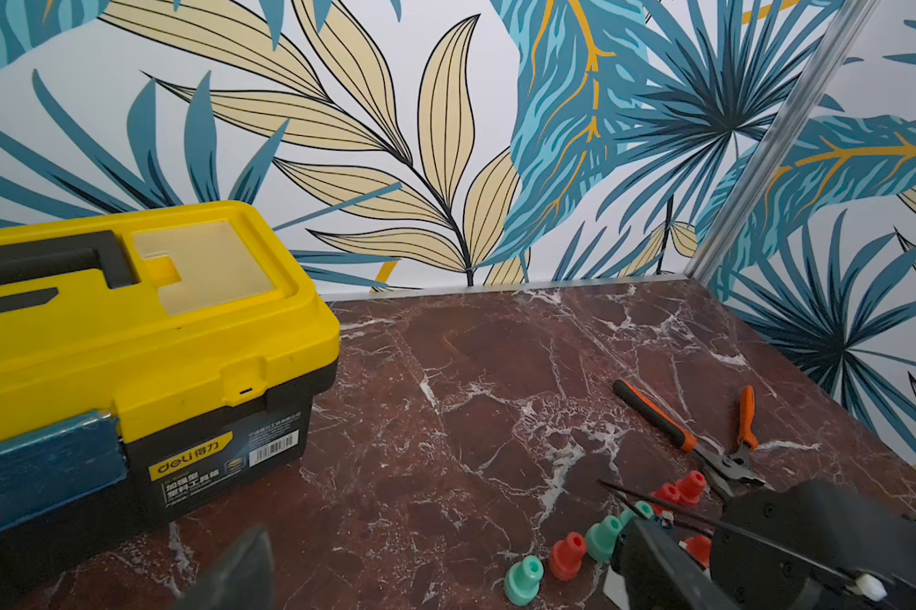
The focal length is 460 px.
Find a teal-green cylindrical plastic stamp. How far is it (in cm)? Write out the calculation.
Position in the image: (525, 572)
Endpoints: (515, 605), (529, 555)
Span in the image = sqrt((529 - 515)**2 + (605 - 555)**2) = 52 px
Actual span ~ 4.2 cm
Distance from the camera = focal length * actual span / span in the image = 460 * 4.2 / 52 = 37.2 cm
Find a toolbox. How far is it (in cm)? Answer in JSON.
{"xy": [47, 381], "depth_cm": 23.3}
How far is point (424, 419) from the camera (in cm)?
49.7
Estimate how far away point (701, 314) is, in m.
0.822
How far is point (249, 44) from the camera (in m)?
0.444
